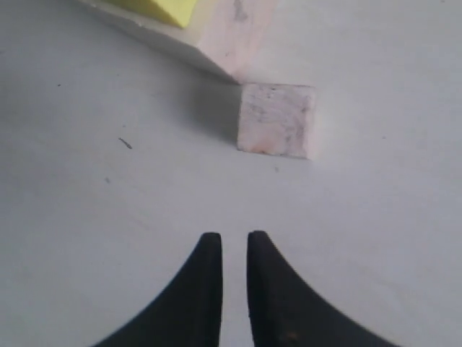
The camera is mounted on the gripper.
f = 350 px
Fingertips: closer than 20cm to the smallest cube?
yes
